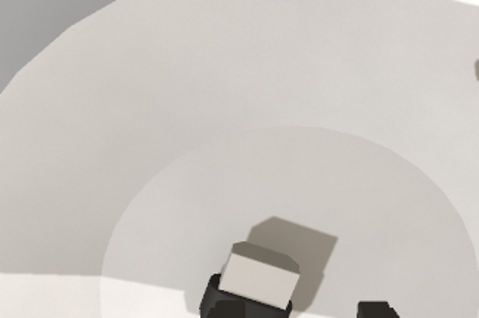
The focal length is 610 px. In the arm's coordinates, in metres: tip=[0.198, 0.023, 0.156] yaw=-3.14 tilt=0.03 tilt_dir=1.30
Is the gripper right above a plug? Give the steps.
Plug: at (258, 289)
Where the gripper would land: (287, 189)
Error right in the image ≈ -0.009 m
Error up in the image ≈ -0.031 m
Image right, in the arm's axes = (cos(yaw), sin(yaw)) = (cos(-3.14), sin(-3.14)) = (-1.000, -0.002)
Image up, in the arm's axes = (-sin(yaw), cos(yaw)) = (0.002, -1.000)
Move = error right · image right + error up · image up = -0.009 · (-1.000, -0.002) + (-0.031) · (0.002, -1.000) = (0.009, 0.031) m
Target = tip + move = (0.198, 0.023) + (0.009, 0.031) = (0.207, 0.054) m
Length of the move = √(0.009² + 0.031²) = 0.032 m
Lined up (within 0.02 m)? 0.032 ≥ 0.02, so no
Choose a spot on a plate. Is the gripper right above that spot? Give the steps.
Plate: at (319, 168)
Where the gripper would land: (287, 189)
Error right in the image ≈ 0.010 m
Error up in the image ≈ 0.007 m
Image right, in the arm's axes = (cos(yaw), sin(yaw)) = (cos(-3.14), sin(-3.14)) = (-1.000, -0.002)
Image up, in the arm's axes = (-sin(yaw), cos(yaw)) = (0.002, -1.000)
Move = error right · image right + error up · image up = 0.010 · (-1.000, -0.002) + 0.007 · (0.002, -1.000) = (-0.010, -0.007) m
Target = tip + move = (0.198, 0.023) + (-0.010, -0.007) = (0.188, 0.016) m
Length of the move = √((-0.010)² + (-0.007)²) = 0.012 m
Lined up (within 0.02 m)? 0.012 < 0.02, so yes
